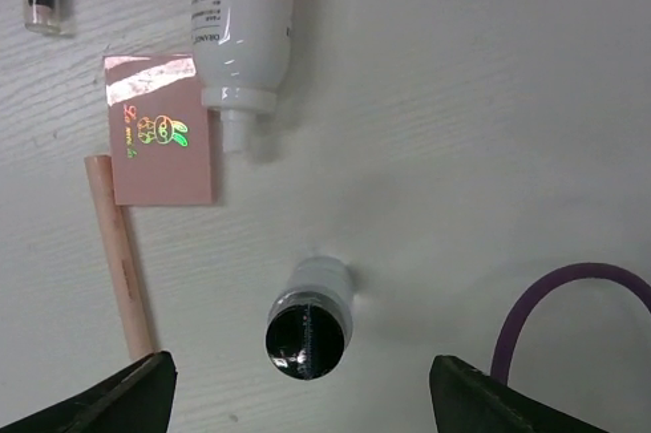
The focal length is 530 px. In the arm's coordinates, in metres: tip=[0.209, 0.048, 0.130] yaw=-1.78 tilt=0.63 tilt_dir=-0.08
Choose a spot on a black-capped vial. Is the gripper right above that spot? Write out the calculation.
Black-capped vial: pixel (308, 334)
Spot straight below the gripper: (312, 325)
Gap right in the image ≈ -0.001 m
Gap up in the image ≈ -0.003 m
Image right, in the arm's axes = (cos(yaw), sin(yaw)) = (cos(-1.78), sin(-1.78)) = (-0.208, -0.978)
Image up, in the arm's axes = (-sin(yaw), cos(yaw)) = (0.978, -0.208)
Move = gap right × image right + gap up × image up = -0.001 × (-0.208, -0.978) + (-0.003) × (0.978, -0.208) = (-0.003, 0.002) m
Goal = tip + move = (0.209, 0.048) + (-0.003, 0.002) = (0.206, 0.050) m
Length of the move = √((-0.003)² + 0.002²) = 0.004 m
Lined up (within 0.02 m)? 0.004 < 0.02, so yes
